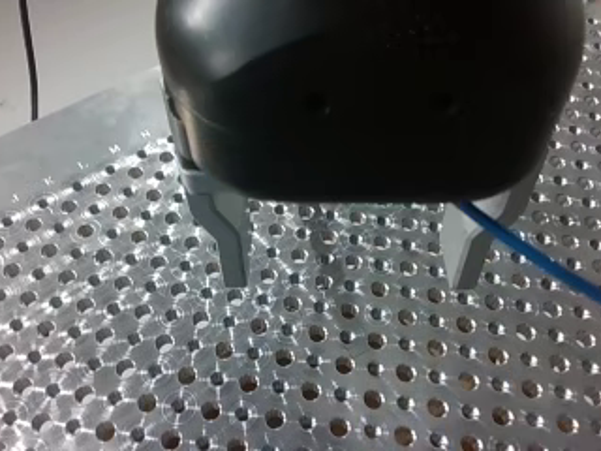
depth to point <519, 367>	26.3 centimetres
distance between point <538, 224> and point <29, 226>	27.4 centimetres
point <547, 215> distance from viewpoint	31.4 centimetres
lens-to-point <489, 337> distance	27.2 centimetres
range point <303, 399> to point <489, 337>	9.4 centimetres
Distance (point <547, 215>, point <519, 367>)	9.5 centimetres
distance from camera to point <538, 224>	31.1 centimetres
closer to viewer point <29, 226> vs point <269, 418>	point <269, 418>
